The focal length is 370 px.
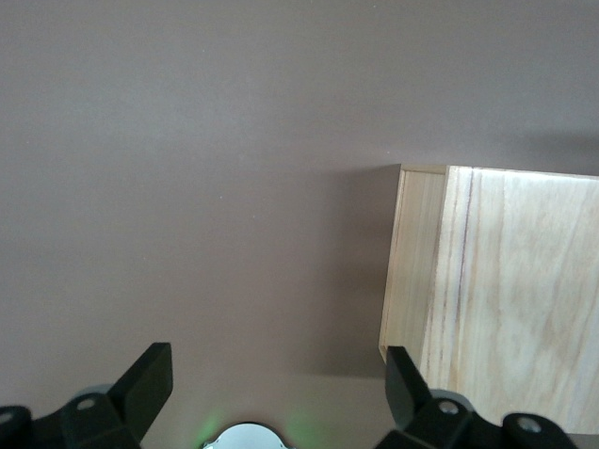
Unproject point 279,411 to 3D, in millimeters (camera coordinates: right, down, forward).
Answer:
(-40, 369, 710)

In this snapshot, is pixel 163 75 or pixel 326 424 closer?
pixel 163 75

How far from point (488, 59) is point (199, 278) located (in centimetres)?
62.4

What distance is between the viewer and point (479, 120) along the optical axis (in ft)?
2.030

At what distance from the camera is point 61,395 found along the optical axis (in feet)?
2.309

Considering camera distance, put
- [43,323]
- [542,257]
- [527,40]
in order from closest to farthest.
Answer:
[542,257] → [527,40] → [43,323]

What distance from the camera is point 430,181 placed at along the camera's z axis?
485mm

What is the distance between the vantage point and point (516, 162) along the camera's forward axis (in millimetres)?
630

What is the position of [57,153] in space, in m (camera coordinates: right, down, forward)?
(-0.416, -0.122, 0.628)

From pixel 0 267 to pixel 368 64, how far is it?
0.745 metres

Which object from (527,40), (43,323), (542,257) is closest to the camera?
(542,257)

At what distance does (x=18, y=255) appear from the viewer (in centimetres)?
65.8

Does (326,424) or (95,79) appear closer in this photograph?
(95,79)

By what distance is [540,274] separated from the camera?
0.445 meters

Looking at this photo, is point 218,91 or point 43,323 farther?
point 43,323

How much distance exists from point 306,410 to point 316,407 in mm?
22

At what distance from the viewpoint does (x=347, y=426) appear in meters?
0.716

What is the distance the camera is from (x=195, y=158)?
630 mm

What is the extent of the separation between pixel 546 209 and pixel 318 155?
1.127 ft

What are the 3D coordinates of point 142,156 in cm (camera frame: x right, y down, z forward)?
(-27.0, -11.7, 62.9)

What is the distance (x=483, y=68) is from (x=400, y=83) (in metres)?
0.140

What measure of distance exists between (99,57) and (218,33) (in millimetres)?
202

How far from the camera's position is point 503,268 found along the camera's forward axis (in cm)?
44.3
